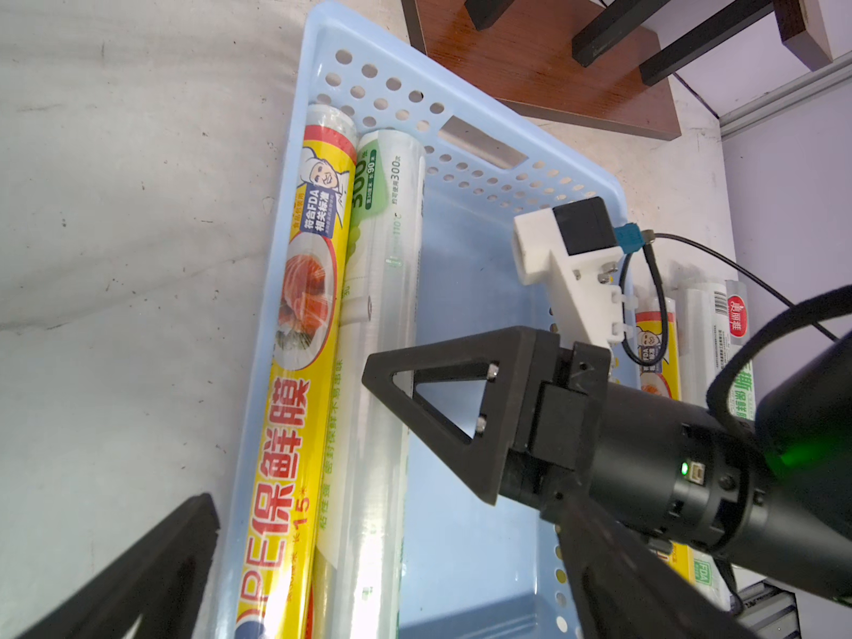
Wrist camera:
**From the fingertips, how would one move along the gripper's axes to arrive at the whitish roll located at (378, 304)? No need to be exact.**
9 mm left, 2 mm up and 119 mm forward

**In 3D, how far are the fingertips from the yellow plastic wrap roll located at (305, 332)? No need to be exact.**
About 106 mm

